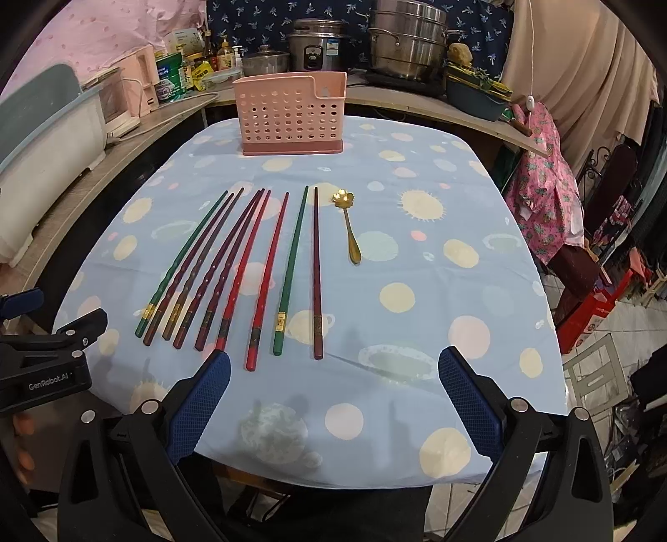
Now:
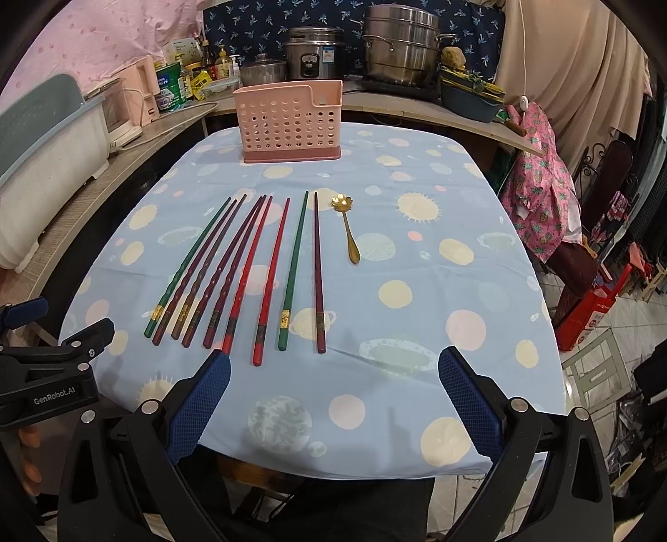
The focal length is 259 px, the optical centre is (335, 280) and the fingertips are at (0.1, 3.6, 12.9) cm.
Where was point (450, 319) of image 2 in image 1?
[454, 325]
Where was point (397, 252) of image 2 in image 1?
[400, 253]
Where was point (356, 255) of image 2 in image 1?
[357, 255]
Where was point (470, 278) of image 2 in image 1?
[474, 281]
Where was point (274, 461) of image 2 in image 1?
[268, 470]
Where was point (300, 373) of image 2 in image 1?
[296, 379]
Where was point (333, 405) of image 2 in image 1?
[330, 414]
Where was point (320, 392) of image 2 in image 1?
[316, 399]
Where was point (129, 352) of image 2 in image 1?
[119, 353]
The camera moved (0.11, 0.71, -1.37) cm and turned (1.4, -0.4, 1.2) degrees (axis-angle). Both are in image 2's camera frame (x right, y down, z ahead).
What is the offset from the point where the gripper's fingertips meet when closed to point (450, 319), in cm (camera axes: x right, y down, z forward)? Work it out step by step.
Match in image 1: (454, 325)
Lens distortion: small
With the camera's turn undone = (454, 325) rotated by (-1.4, 0.4, -1.2) degrees = (458, 329)
Disparity in y = 329 - 319 = 10 px
Pixels from centre = 329 - 280 = 49 px
Depth = (focal length · move down - pixels from centre · move ahead) / disparity = (259 · 0.71 - 49 · (-1.37)) / 10 = (183.89 - (-67.13)) / 10 = 251.02 / 10 = 25.1 cm
Right of the camera ≈ 12.1 cm
Down from the camera ≈ 4.1 cm
Offset = (right, down, depth) - fingertips = (12.1, 4.1, 25.1) - (0.1, 3.6, 12.9) = (12.0, 0.5, 12.2) cm
Between the fingers? no
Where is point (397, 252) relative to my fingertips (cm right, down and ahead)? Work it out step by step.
Match in image 1: (400, 253)
Lens distortion: small
With the camera's turn undone = (400, 253) rotated by (-1.4, 0.4, -1.2) degrees = (401, 258)
Disparity in y = 258 - 252 = 6 px, too small to triangulate
Estimated depth ≈ 29.7 cm
Right of the camera ≈ 7.3 cm
Down from the camera ≈ -3.2 cm
Offset = (right, down, depth) - fingertips = (7.3, -3.2, 29.7) - (0.1, 3.6, 12.9) = (7.2, -6.8, 16.8) cm
Between the fingers? no
